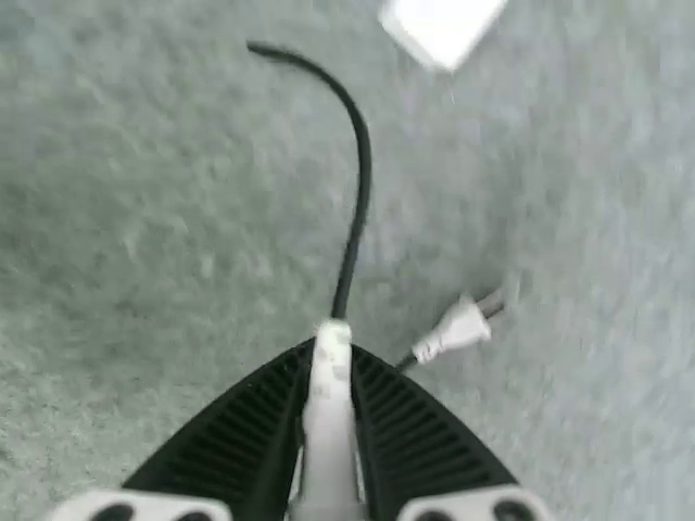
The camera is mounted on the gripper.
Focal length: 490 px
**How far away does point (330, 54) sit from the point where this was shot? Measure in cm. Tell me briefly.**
The camera is separated from point (330, 54) by 18 cm.

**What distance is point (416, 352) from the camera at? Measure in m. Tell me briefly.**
Along the camera's viewing axis, point (416, 352) is 0.27 m out.

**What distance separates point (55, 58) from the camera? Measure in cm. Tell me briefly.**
Point (55, 58) is at a depth of 16 cm.

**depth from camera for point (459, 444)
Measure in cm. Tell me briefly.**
Along the camera's viewing axis, point (459, 444) is 9 cm out.

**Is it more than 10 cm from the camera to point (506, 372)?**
Yes.

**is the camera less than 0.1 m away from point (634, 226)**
No.

